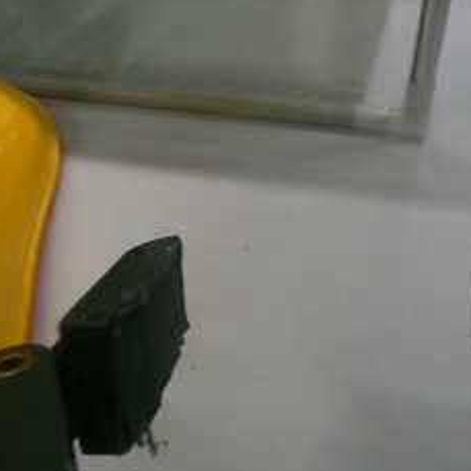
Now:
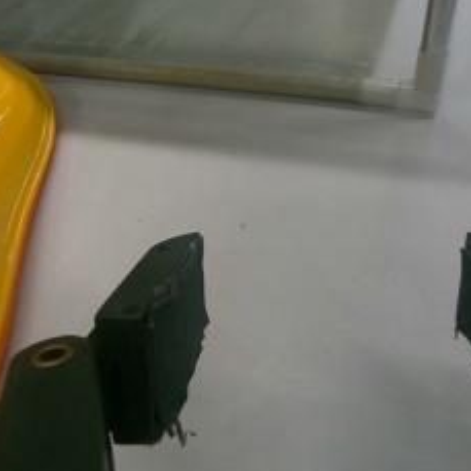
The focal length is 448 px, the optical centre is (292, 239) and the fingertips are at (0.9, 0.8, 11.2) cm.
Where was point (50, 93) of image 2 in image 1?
[53, 119]
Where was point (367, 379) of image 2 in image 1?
[368, 395]
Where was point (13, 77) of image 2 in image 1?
[17, 104]
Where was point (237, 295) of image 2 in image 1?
[240, 314]
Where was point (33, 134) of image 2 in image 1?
[39, 159]
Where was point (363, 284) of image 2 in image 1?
[361, 304]
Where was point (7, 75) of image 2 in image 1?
[11, 102]
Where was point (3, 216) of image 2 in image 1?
[16, 241]
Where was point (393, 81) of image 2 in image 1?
[384, 108]
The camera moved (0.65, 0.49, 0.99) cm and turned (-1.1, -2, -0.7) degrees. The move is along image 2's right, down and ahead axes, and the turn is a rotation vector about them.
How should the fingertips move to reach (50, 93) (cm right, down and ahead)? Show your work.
Same point in image 1: (53, 119)
Lens distortion: small
Corrected for the turn = (53, 119) rotated by (1.1, 2, 0.7) degrees = (73, 109)
Parallax in x = 73 − 50 = 23 px
Pixels from centre = 73 − 292 = -219 px
Depth = (focal length × move right − pixels from centre × move ahead) / parallax = (448 × 0.65 − (-219) × 0.99) / 23 = (291.2 − (-216.81)) / 23 = 508.01 / 23 = 22.1 cm
Right of the camera = (x − centre x) × depth / focal length = (50 − 292) × 22.1 / 448 = -11.9 cm
Down from the camera = (y − centre y) × depth / focal length = (93 − 239) × 22.1 / 448 = -7.2 cm
From the fingertips = (right, down, depth) − fingertips = (-11.9, -7.2, 22.1) − (0.9, 0.8, 11.2) = (-12.8, -8.0, 10.9) cm
Between the fingers? no
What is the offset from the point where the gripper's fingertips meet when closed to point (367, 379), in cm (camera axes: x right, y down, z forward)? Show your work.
Same point in image 1: (368, 395)
Lens distortion: small
Corrected for the turn = (368, 395) rotated by (1.1, 2, 0.7) degrees = (382, 387)
Parallax in x = 382 − 367 = 15 px
Pixels from centre = 382 − 292 = 90 px
Depth = (focal length × move right − pixels from centre × move ahead) / parallax = (448 × 0.65 − 90 × 0.99) / 15 = (291.2 − 89.1) / 15 = 202.1 / 15 = 13.5 cm
Right of the camera = (x − centre x) × depth / focal length = (367 − 292) × 13.5 / 448 = 2.3 cm
Down from the camera = (y − centre y) × depth / focal length = (379 − 239) × 13.5 / 448 = 4.2 cm
From the fingertips = (right, down, depth) − fingertips = (2.3, 4.2, 13.5) − (0.9, 0.8, 11.2) = (1.4, 3.4, 2.3) cm
Between the fingers? no
